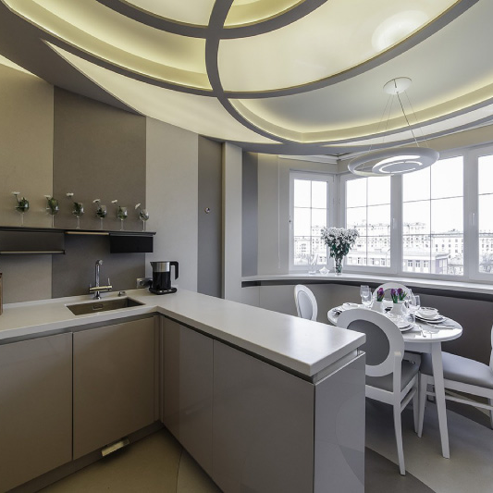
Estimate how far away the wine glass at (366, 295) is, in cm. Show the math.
Edges: (366, 285), (366, 307)
Actual span ≈ 20.0 cm
Apparent span = 307 - 285 = 22 px
Focal length ≈ 260 px
Depth = focal length · actual span / apparent span = 260 · 20.0 / 22 = 236.4 cm
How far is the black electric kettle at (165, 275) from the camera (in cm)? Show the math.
Edges: (163, 260), (163, 294)
Actual span ≈ 29.4 cm
Apparent span = 294 - 260 = 34 px
Depth = focal length · actual span / apparent span = 260 · 29.4 / 34 = 224.8 cm
